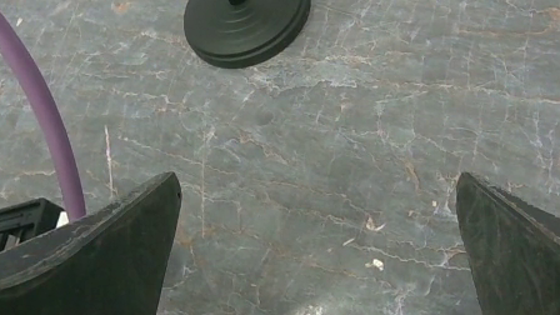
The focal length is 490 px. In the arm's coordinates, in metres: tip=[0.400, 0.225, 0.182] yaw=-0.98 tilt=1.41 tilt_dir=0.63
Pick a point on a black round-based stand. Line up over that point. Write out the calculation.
Black round-based stand: pixel (230, 35)
Going straight down, the gripper lands at: (389, 295)
Gap right in the image ≈ -0.108 m
Gap up in the image ≈ 0.203 m
Image right, in the arm's axes = (cos(yaw), sin(yaw)) = (cos(-0.98), sin(-0.98)) = (0.557, -0.830)
Image up, in the arm's axes = (-sin(yaw), cos(yaw)) = (0.830, 0.557)
Move = gap right * image right + gap up * image up = -0.108 * (0.557, -0.830) + 0.203 * (0.830, 0.557) = (0.108, 0.203) m
New position = tip + move = (0.400, 0.225) + (0.108, 0.203) = (0.508, 0.428) m
Distance to move = sqrt(0.108^2 + 0.203^2) = 0.230 m
Lined up before the move (within 0.02 m)? 0.230 >= 0.02, so no
